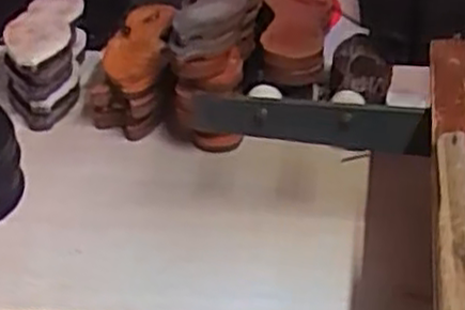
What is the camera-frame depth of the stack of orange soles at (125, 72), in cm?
127.3
